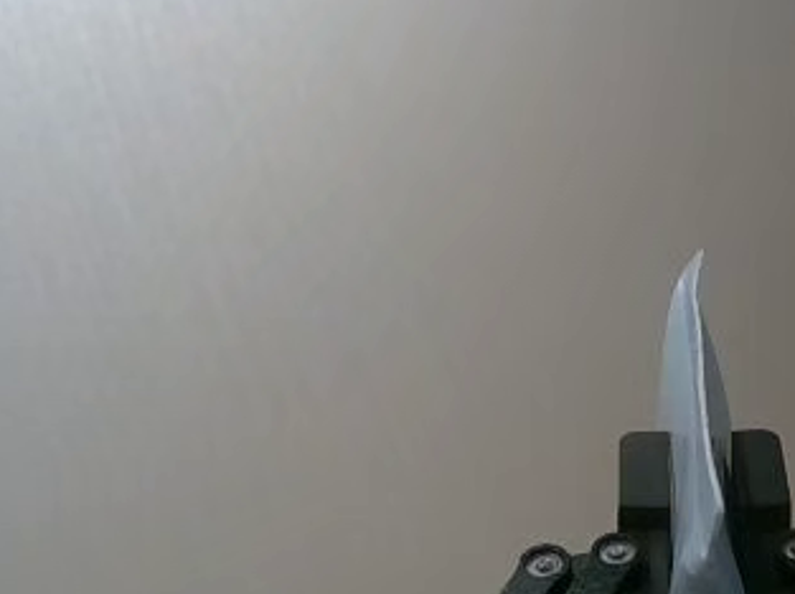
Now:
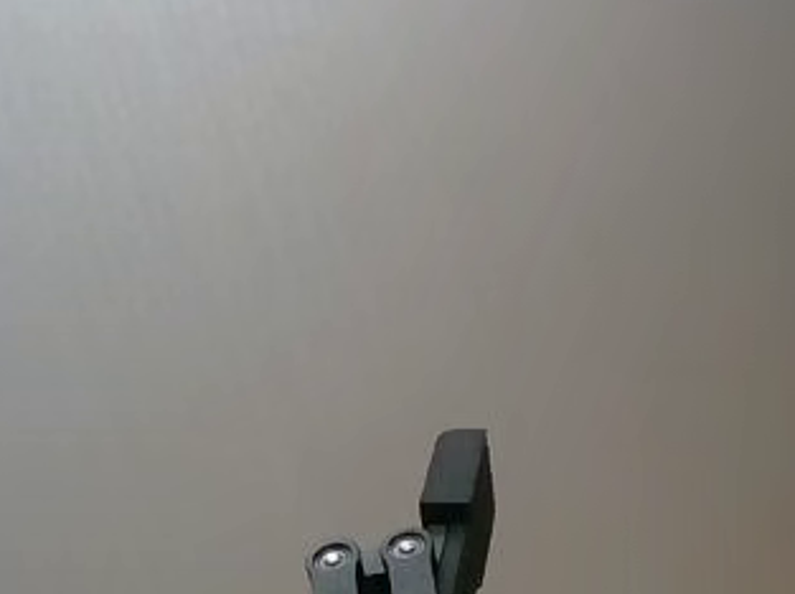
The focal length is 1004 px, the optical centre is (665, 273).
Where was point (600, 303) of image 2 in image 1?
[589, 416]
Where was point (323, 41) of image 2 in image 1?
[289, 171]
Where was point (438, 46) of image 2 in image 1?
[407, 167]
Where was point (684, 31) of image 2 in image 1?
[657, 130]
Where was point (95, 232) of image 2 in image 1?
[59, 388]
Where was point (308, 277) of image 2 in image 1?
[285, 417]
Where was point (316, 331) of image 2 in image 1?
[295, 472]
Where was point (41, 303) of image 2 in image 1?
[5, 468]
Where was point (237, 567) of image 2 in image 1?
out of view
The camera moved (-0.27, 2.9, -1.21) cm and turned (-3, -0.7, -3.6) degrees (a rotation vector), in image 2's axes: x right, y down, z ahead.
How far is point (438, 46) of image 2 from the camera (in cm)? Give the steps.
Same point in image 1: (407, 167)
Lens distortion: small
Without the rotation = (407, 167) rotated by (3, 0.7, 3.6) degrees = (427, 98)
Disparity in y = 98 - 46 = 52 px
Pixels from centre = 98 - 273 = -175 px
Depth = (focal length * move down - pixels from centre * move ahead) / disparity = (1004 * 2.9 - (-175) * (-1.21)) / 52 = (2911.6 - 211.75) / 52 = 2699.85 / 52 = 51.9 cm
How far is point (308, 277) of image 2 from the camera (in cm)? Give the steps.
Same point in image 1: (285, 417)
Lens distortion: small
Without the rotation = (285, 417) rotated by (3, 0.7, 3.6) degrees = (294, 340)
Disparity in y = 340 - 277 = 63 px
Pixels from centre = 340 - 273 = 67 px
Depth = (focal length * move down - pixels from centre * move ahead) / disparity = (1004 * 2.9 - 67 * (-1.21)) / 63 = (2911.6 - (-81.07)) / 63 = 2992.67 / 63 = 47.5 cm
